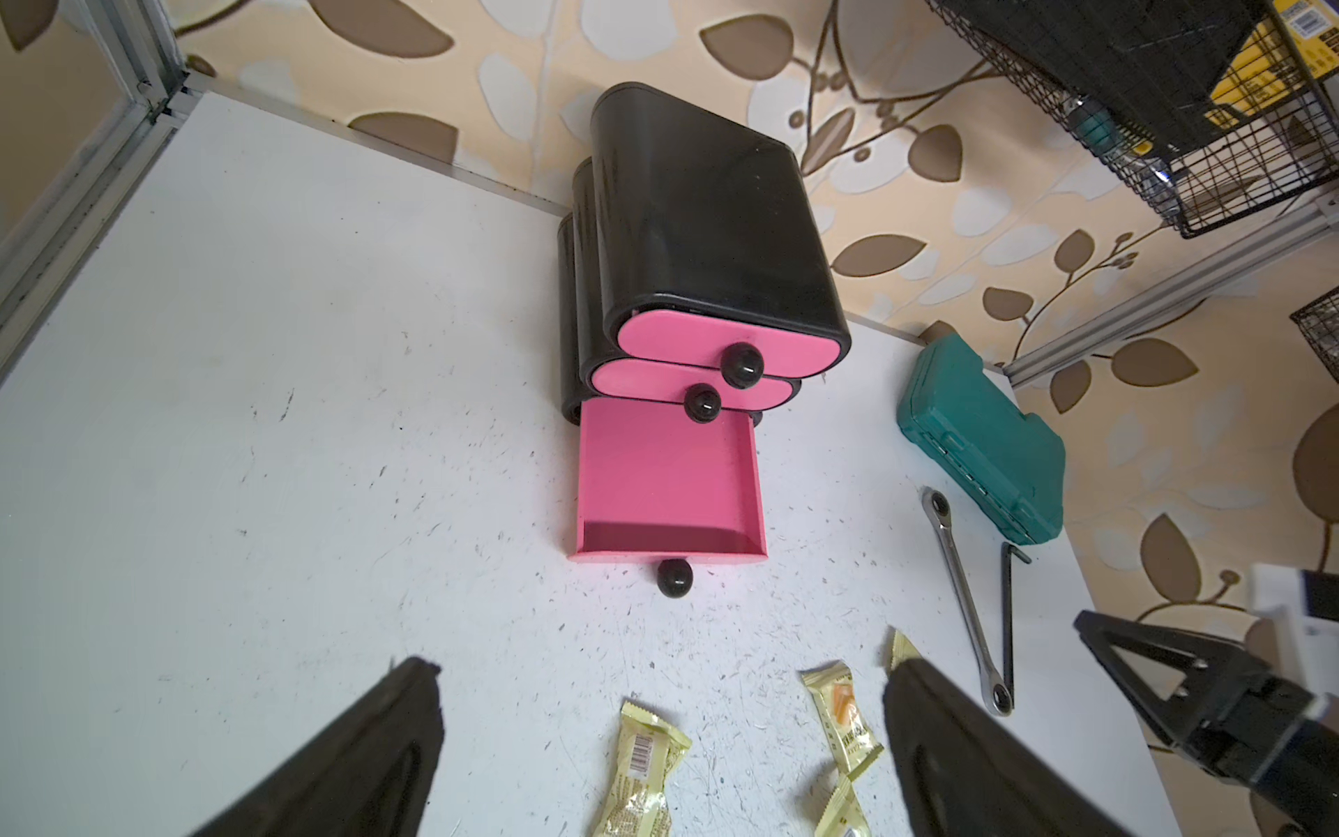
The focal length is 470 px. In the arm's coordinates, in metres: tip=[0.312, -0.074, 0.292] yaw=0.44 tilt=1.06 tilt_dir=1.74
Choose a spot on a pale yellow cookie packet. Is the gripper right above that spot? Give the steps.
Pale yellow cookie packet: at (848, 734)
Where the gripper would land: (487, 702)
Offset right in the image: about 0.308 m
Offset up in the image: about -0.024 m
Image right, in the arm's axes = (cos(yaw), sin(yaw)) = (cos(0.44), sin(0.44)) = (0.905, 0.426)
Image up, in the arm's axes = (-sin(yaw), cos(yaw)) = (-0.426, 0.905)
Move = offset right * image right + offset up * image up = 0.308 * (0.905, 0.426) + (-0.024) * (-0.426, 0.905) = (0.289, 0.109) m
Target = tip + move = (0.312, -0.074) + (0.289, 0.109) = (0.601, 0.035) m
Length of the move = sqrt(0.289^2 + 0.109^2) = 0.309 m
Lined up (within 0.02 m)? 0.309 >= 0.02, so no
